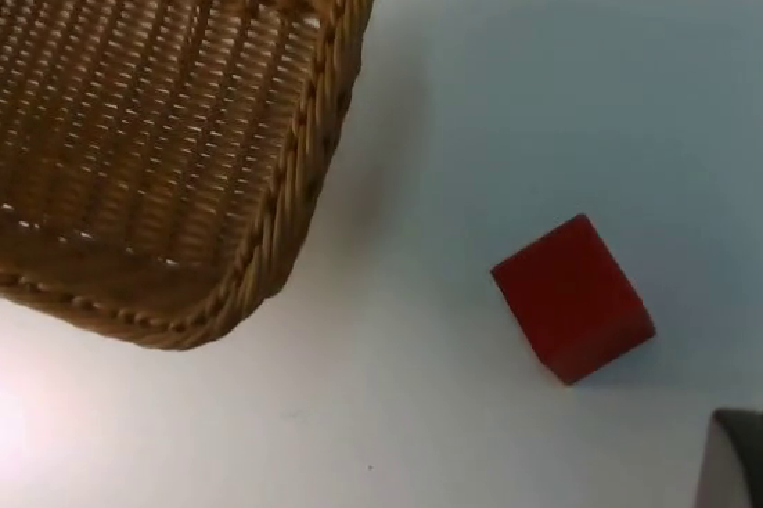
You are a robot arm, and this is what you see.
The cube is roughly 4.7 centimeters across.
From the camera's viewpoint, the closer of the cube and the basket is the cube.
